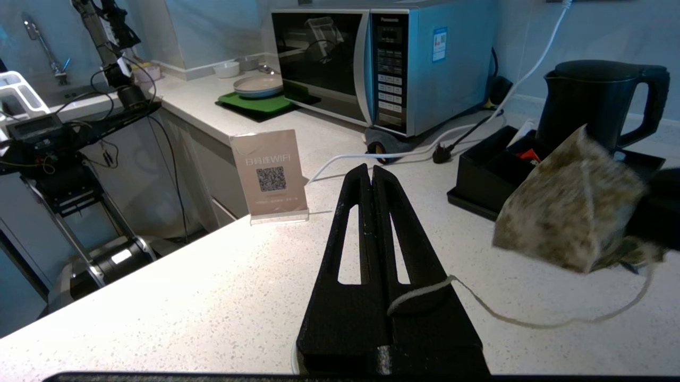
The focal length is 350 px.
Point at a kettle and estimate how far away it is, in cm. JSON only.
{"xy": [591, 84], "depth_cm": 53.1}
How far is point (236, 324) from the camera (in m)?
0.42
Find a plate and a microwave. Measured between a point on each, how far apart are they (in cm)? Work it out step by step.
Plate: at (258, 86), depth ~ 117.2 cm
Microwave: at (385, 60), depth ~ 71.0 cm
Gap in the image plane ~ 38.3 cm
Depth gap = 117.2 - 71.0 = 46.2 cm
Straight-line distance = sqrt(gap in the image plane**2 + depth gap**2) = sqrt(38.3**2 + 46.2**2) = 60.0 cm
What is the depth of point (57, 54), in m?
1.60
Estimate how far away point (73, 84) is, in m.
1.69
